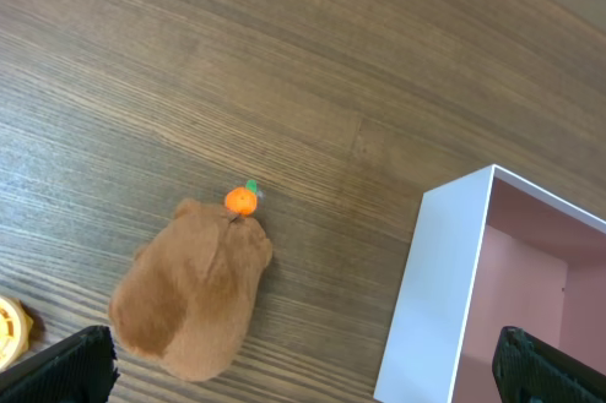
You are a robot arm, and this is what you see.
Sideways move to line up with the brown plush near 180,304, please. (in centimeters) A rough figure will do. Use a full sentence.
The horizontal offset in the image from the tool tip to the brown plush near 180,304 is 7 cm left.
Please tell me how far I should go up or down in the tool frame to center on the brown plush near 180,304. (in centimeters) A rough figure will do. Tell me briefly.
Shift 7 cm down.
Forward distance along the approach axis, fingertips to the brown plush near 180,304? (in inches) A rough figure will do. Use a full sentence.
Counting only the direction the gripper points, the brown plush near 180,304 is ahead of the jaw tips by 4 in.
